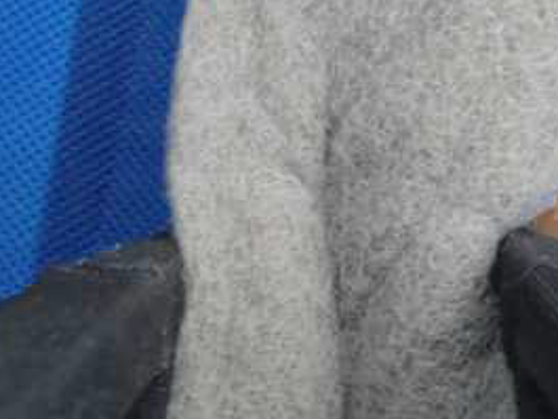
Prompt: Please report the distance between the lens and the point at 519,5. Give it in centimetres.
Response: 13.7 cm

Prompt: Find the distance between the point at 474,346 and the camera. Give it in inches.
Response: 5.6 in

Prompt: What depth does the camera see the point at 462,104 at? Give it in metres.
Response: 0.138 m

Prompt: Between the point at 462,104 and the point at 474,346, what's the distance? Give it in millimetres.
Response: 26 mm

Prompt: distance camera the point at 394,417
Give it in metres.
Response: 0.145 m

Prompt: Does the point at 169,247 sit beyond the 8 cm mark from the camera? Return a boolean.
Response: true

